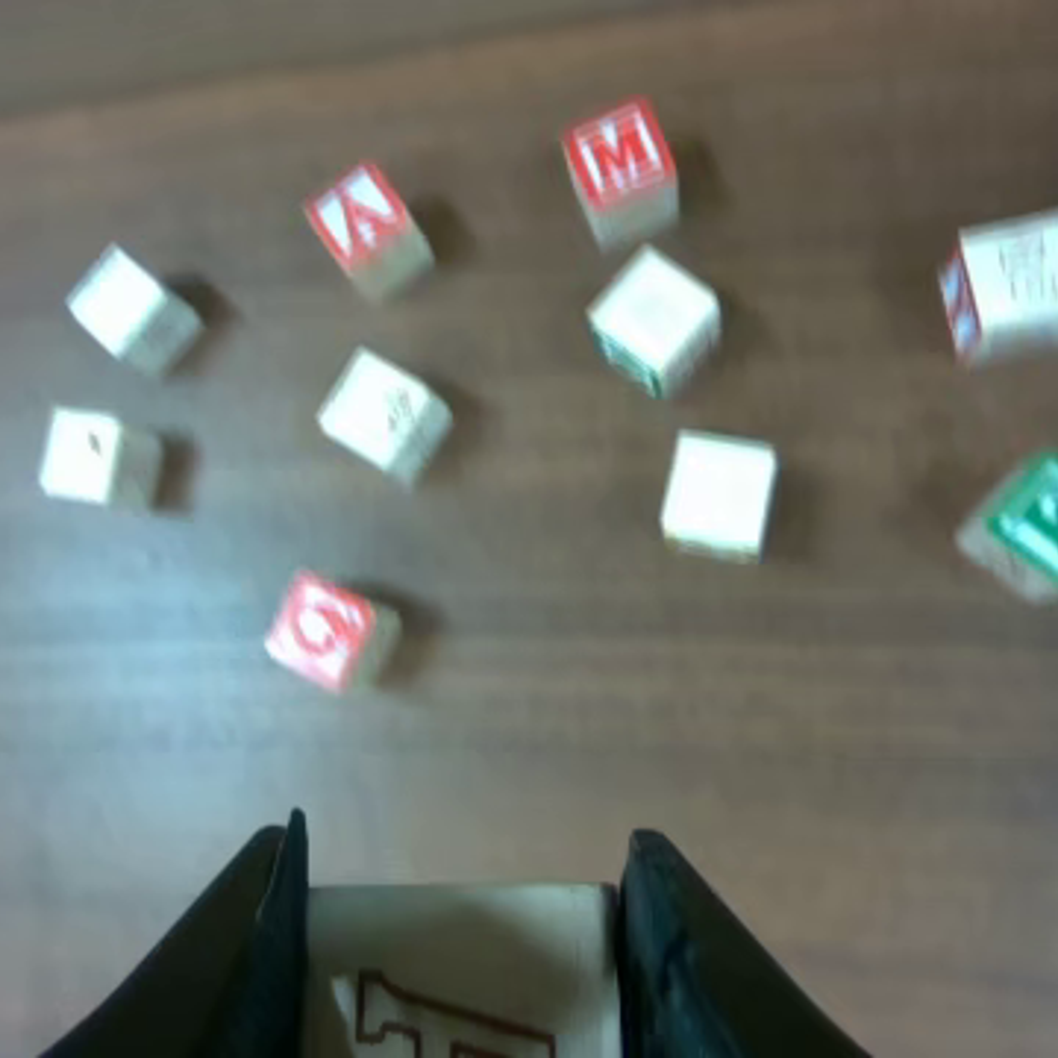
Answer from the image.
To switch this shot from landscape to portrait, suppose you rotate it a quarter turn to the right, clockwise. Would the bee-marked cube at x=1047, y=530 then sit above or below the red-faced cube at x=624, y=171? below
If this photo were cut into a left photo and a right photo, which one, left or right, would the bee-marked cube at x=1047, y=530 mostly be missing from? left
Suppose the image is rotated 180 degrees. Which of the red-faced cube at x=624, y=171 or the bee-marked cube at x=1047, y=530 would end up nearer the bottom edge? the red-faced cube
